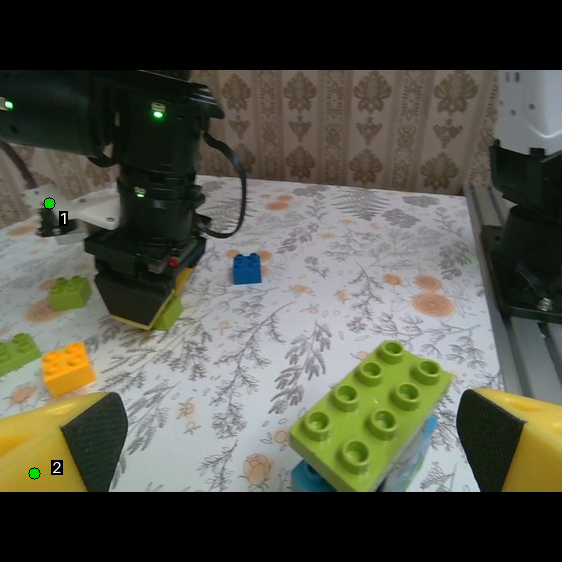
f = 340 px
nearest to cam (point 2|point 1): point 2
